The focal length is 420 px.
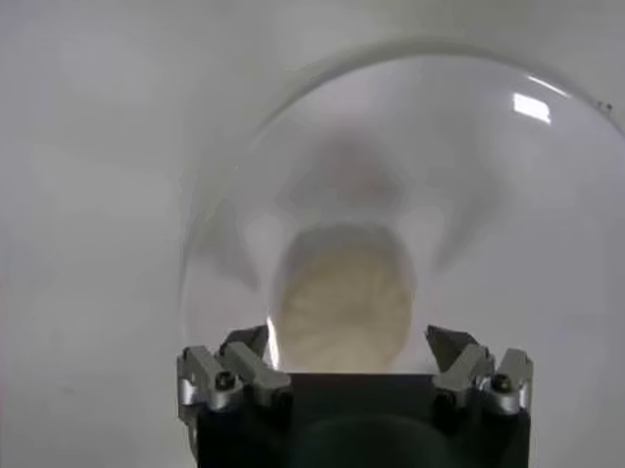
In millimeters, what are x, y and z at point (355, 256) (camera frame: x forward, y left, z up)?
(261, -27, -14)

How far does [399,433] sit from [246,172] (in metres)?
0.165

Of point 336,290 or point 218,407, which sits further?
point 336,290

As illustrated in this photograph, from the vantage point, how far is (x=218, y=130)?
0.265 m

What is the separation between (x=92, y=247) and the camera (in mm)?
264

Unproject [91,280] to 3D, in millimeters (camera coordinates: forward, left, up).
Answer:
(264, 138, -29)

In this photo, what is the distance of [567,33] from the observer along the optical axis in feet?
0.886

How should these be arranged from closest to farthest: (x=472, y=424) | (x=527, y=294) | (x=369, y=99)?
(x=472, y=424), (x=369, y=99), (x=527, y=294)

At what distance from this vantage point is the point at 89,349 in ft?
0.867

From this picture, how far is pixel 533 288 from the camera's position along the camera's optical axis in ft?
0.885

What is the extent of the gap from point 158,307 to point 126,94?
5.29 inches

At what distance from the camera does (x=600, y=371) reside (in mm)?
265

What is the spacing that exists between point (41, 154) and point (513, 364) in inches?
11.27

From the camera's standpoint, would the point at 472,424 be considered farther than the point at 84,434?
No

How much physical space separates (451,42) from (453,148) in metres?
0.072

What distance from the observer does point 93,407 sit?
0.265 m

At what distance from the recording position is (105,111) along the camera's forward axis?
26.4 centimetres

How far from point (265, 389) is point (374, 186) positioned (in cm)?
15.1

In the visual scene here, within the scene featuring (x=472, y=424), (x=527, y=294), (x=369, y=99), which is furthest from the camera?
(x=527, y=294)

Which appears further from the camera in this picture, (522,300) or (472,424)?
(522,300)

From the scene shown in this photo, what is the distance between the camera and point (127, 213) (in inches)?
10.42

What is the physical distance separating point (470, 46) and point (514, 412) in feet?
0.744

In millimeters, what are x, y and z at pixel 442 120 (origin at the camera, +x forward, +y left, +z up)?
(252, -80, 70)
